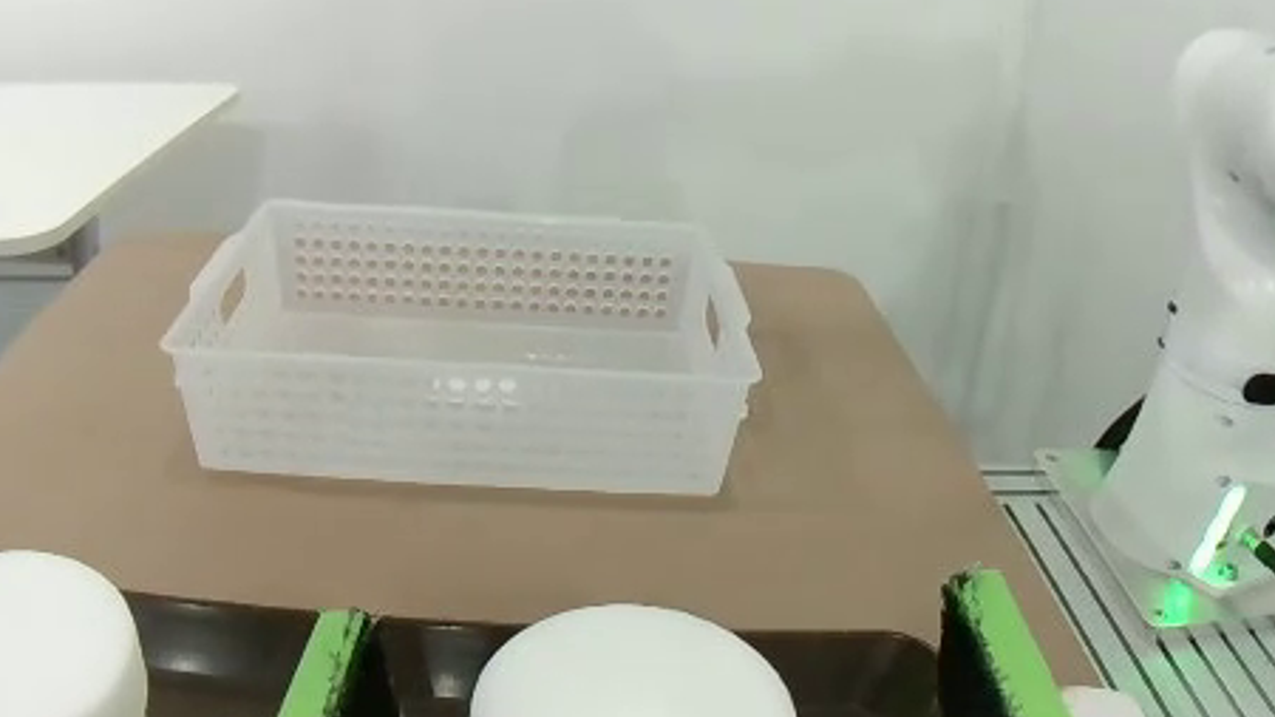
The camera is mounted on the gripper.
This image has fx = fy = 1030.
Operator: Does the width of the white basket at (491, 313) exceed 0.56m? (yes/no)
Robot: No
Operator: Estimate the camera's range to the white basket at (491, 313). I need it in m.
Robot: About 0.668m
